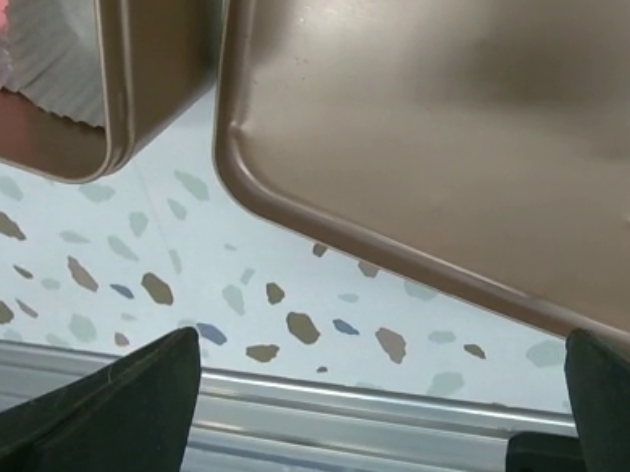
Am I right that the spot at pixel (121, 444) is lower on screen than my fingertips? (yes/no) Yes.
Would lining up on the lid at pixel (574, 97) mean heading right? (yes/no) Yes.
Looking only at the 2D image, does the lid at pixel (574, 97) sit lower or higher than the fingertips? Higher.
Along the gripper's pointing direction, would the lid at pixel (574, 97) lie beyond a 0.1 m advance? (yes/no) No.
